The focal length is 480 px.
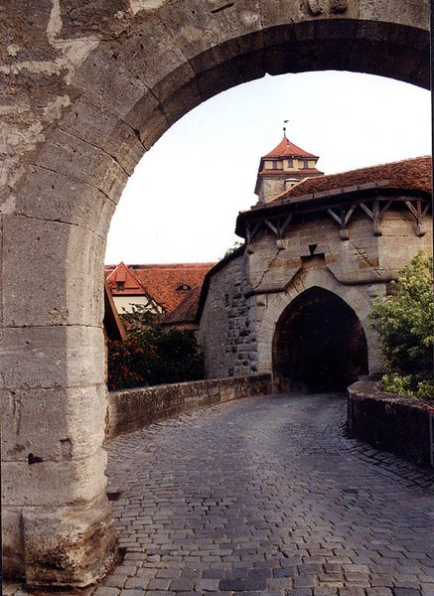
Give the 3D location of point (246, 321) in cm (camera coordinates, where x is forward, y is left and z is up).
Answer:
(1486, -93, -72)

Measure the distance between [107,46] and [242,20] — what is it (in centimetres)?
75

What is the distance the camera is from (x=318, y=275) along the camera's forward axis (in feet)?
43.5

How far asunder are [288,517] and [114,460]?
2616 mm

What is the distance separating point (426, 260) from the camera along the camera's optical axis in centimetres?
1018

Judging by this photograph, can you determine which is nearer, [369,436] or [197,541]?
[197,541]

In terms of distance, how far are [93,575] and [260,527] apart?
1.14 meters

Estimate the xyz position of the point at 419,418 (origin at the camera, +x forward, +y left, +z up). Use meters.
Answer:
(4.44, -1.88, -1.12)

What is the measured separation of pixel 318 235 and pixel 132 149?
35.6 ft

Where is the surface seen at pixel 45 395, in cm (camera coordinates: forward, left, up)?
(250, 90, -51)

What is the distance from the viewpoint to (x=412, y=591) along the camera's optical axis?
7.33 feet

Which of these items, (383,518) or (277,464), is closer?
(383,518)

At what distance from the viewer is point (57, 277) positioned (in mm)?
2553

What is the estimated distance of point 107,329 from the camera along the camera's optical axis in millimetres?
8742

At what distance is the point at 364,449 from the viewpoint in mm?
5480

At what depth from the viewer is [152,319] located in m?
18.2

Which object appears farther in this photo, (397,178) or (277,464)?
(397,178)

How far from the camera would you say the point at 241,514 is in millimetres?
3426

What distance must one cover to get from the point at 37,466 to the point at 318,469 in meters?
3.07

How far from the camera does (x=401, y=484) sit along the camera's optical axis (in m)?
4.11

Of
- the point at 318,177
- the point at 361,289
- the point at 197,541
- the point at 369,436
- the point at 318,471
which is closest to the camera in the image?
the point at 197,541

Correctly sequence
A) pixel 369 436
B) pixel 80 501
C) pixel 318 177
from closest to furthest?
pixel 80 501, pixel 369 436, pixel 318 177

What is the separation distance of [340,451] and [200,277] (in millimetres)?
27564
